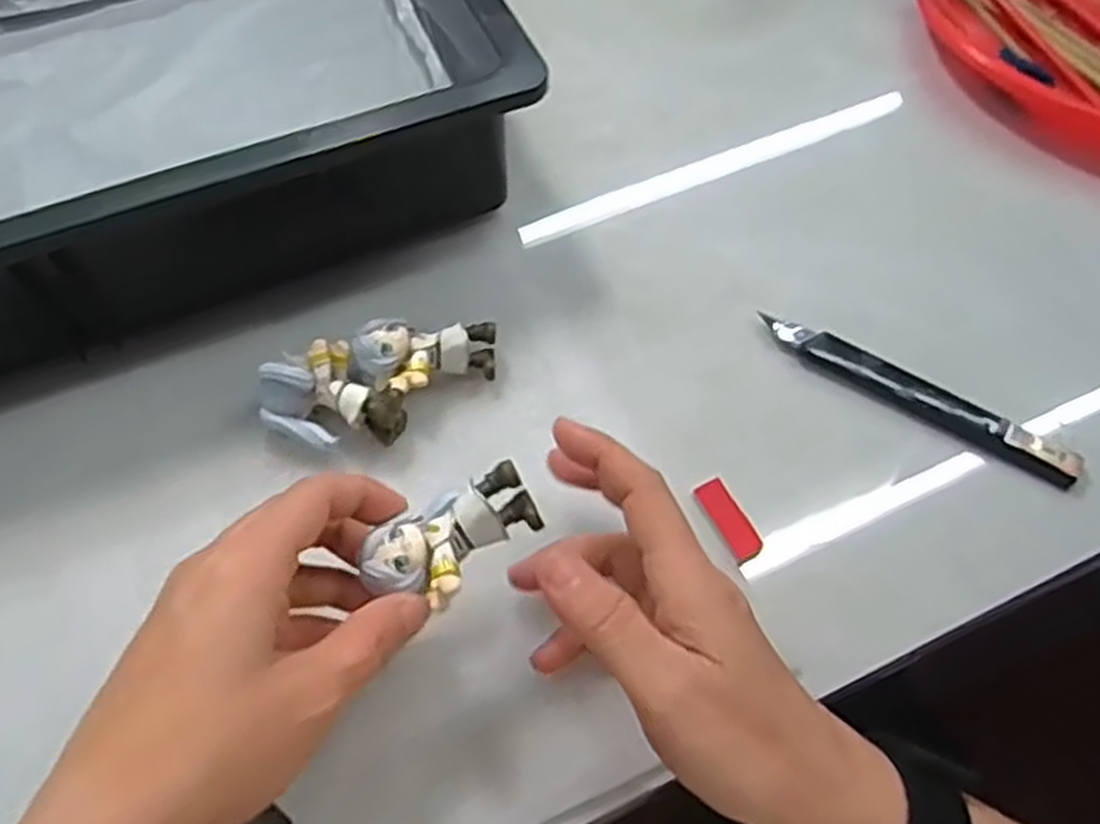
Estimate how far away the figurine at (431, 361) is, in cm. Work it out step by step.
Opposite edges: (350, 358), (496, 360)
Real span ~ 6.5 cm
Span in pixels = sqrt((496 - 350)**2 + (360 - 358)**2) = 146 px
Focal length ~ 880 px
Depth = focal length * real span / span in pixels = 880 * 6.5 / 146 = 39.2 cm
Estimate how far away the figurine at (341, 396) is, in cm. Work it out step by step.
Opposite edges: (258, 407), (404, 407)
Real span ~ 6.3 cm
Span in pixels = 404 - 258 = 146 px
Depth = focal length * real span / span in pixels = 880 * 6.3 / 146 = 38.0 cm
